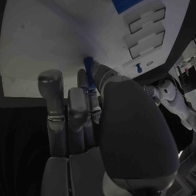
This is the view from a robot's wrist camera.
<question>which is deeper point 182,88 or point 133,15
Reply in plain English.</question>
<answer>It would be point 182,88.</answer>
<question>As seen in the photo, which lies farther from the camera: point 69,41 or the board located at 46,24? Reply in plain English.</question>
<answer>I'd go with point 69,41.</answer>
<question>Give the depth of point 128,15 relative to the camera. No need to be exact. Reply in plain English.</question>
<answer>The depth is 78 millimetres.</answer>
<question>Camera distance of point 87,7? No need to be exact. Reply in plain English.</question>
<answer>64 millimetres or so.</answer>
